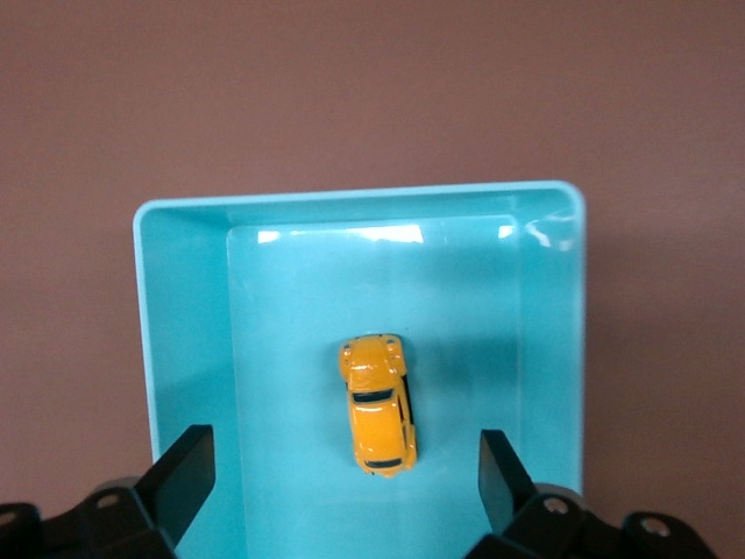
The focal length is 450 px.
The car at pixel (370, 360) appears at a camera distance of 12.6 in.
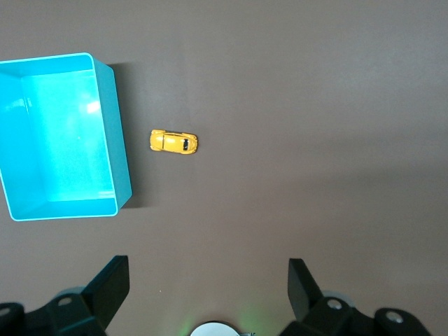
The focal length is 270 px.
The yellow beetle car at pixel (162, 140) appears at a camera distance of 23.5 in.
